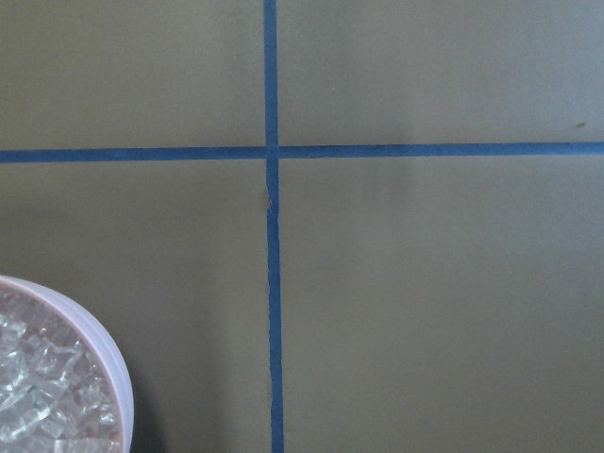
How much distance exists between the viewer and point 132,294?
35.1 cm

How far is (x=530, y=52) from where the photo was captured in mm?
365

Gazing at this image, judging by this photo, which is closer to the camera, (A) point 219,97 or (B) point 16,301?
(B) point 16,301

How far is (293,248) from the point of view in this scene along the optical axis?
35.7 cm

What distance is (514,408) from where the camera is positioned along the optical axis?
364 mm

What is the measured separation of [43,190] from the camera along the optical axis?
0.35 meters

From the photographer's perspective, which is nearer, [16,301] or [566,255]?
[16,301]

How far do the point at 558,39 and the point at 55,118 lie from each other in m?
0.42

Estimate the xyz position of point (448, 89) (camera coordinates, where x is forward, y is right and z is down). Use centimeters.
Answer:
(36.2, 12.1, -11.3)

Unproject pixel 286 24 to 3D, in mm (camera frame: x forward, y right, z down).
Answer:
(357, -14, -164)

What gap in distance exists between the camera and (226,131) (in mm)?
354

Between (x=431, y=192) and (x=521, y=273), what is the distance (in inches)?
3.99

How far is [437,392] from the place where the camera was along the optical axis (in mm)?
362

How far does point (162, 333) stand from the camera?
35.2 cm

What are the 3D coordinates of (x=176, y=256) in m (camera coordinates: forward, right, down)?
(0.352, -0.102, 0.025)

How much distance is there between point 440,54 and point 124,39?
0.847 ft

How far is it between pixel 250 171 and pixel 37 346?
7.71 inches

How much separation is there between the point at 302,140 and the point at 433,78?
0.395 feet

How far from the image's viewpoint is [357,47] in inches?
14.14

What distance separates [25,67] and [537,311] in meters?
0.46
